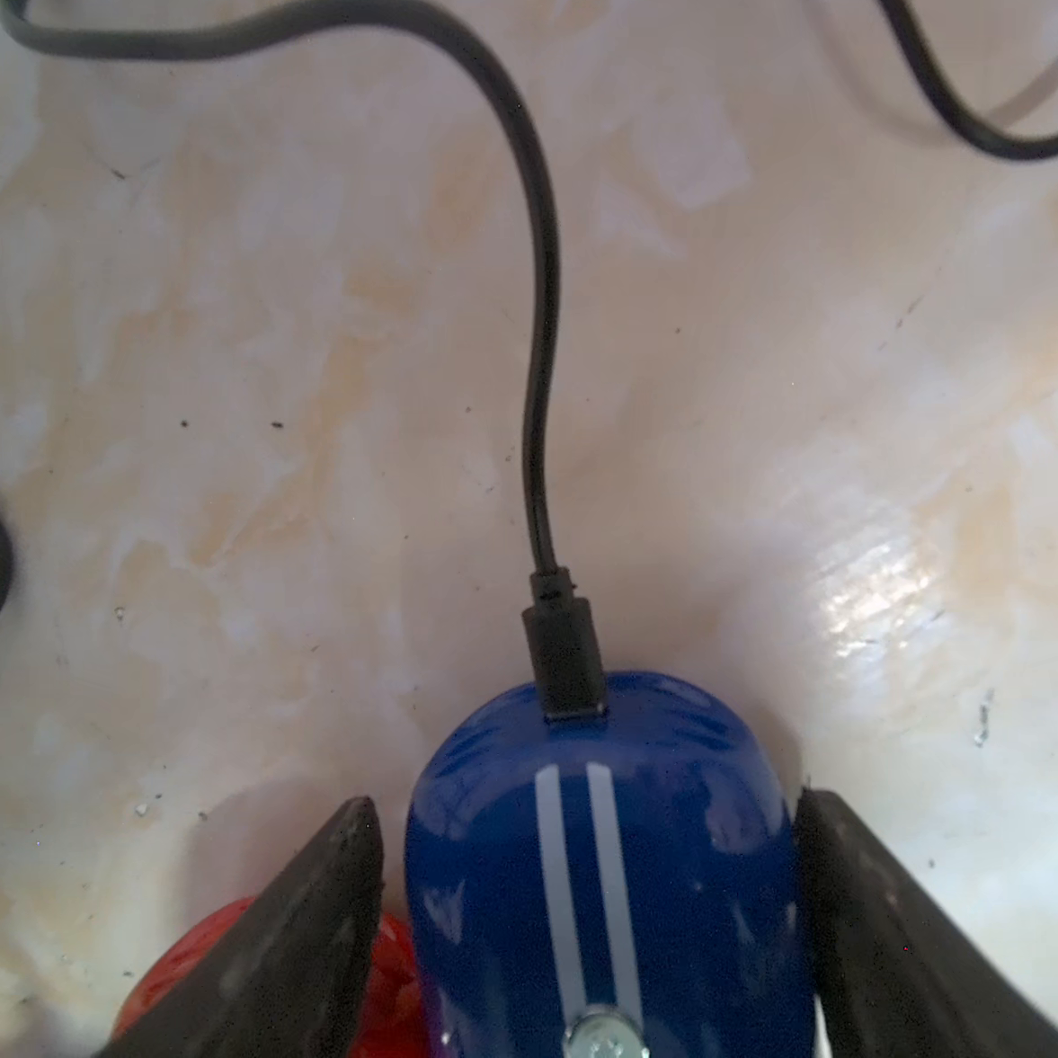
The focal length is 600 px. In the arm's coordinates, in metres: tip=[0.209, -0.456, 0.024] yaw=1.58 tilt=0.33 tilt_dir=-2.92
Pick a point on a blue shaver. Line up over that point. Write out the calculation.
Blue shaver: pixel (680, 876)
Spot straight below the gripper: (576, 840)
Error right in the image: about 0.014 m
Error up in the image: about 0.009 m (measured parallel to the ground, though from here the point appears below the landing spot)
Image right, in the arm's axes = (cos(yaw), sin(yaw)) = (cos(1.58), sin(1.58)) = (-0.009, 1.000)
Image up, in the arm's axes = (-sin(yaw), cos(yaw)) = (-1.000, -0.009)
Move = error right * image right + error up * image up = 0.014 * (-0.009, 1.000) + 0.009 * (-1.000, -0.009) = (-0.009, 0.014) m
Target = tip + move = (0.209, -0.456) + (-0.009, 0.014) = (0.200, -0.442) m
Length of the move = sqrt((-0.009)^2 + 0.014^2) = 0.017 m
Lined up before moving (within 0.02 m)? 0.017 < 0.02, so yes
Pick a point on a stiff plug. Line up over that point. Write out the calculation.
Stiff plug: pixel (564, 652)
Spot straight below the gripper: (576, 840)
Error right in the image: about -0.002 m
Error up in the image: about 0.031 m
Image right, in the arm's axes = (cos(yaw), sin(yaw)) = (cos(1.58), sin(1.58)) = (-0.009, 1.000)
Image up, in the arm's axes = (-sin(yaw), cos(yaw)) = (-1.000, -0.009)
Move = error right * image right + error up * image up = -0.002 * (-0.009, 1.000) + 0.031 * (-1.000, -0.009) = (-0.031, -0.002) m
Target = tip + move = (0.209, -0.456) + (-0.031, -0.002) = (0.178, -0.458) m
Length of the move = sqrt((-0.031)^2 + (-0.002)^2) = 0.031 m
Lined up before moving (within 0.02 m)? 0.031 >= 0.02, so no
